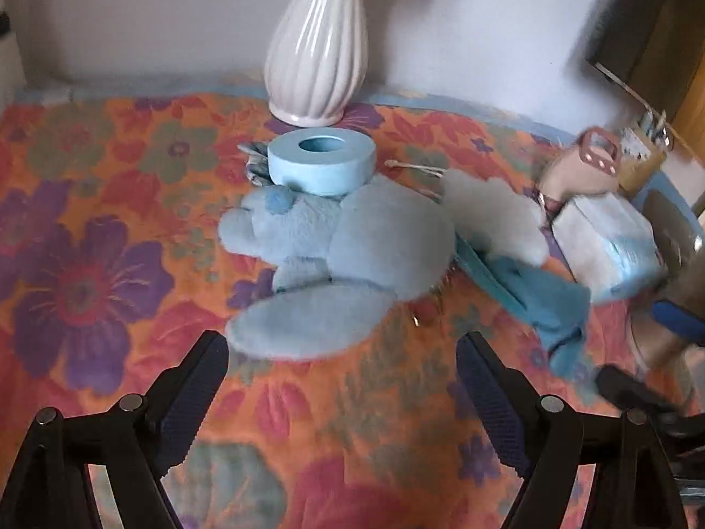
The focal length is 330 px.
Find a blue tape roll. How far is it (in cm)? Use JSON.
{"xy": [322, 158], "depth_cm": 17.9}
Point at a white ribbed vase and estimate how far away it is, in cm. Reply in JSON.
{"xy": [316, 46], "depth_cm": 22.1}
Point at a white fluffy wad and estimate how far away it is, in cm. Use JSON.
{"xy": [499, 214], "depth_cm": 21.1}
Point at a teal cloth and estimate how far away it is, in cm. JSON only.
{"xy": [547, 301], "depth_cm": 19.2}
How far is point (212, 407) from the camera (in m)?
0.13
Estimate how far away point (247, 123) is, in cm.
27.0
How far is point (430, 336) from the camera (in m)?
0.18
